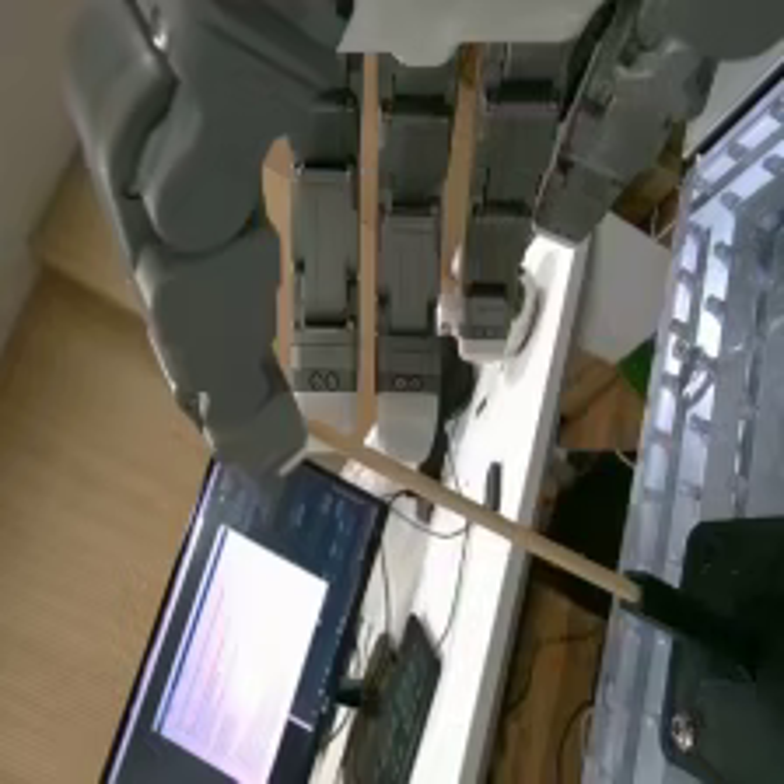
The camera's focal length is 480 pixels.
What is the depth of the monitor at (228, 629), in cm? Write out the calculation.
True size ≈ 33.2 cm
Edges: (161, 606), (346, 671)
Size in the image = √((346 − 161)² + (671 − 606)²) = 196 px
Distance from the camera = focal length × true size / size in the image = 480 × 33.2 / 196 = 81.3 cm
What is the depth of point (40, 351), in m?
2.44
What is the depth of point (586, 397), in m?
1.98
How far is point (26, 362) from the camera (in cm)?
242.5
